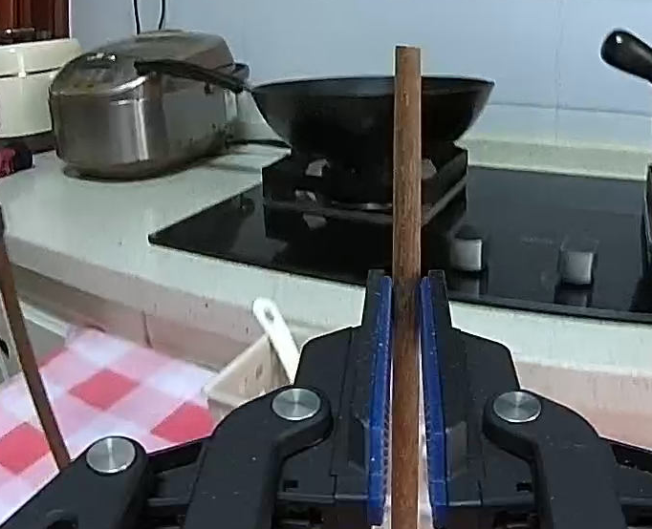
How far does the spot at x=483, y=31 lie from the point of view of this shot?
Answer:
Depth: 889 millimeters.
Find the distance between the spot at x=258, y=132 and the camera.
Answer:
1130 millimeters or so.
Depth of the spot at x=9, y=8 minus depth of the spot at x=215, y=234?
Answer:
About 564 millimeters.
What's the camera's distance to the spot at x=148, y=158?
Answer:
Maybe 881 millimeters.
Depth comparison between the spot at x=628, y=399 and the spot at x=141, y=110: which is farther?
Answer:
The spot at x=141, y=110 lies farther out.
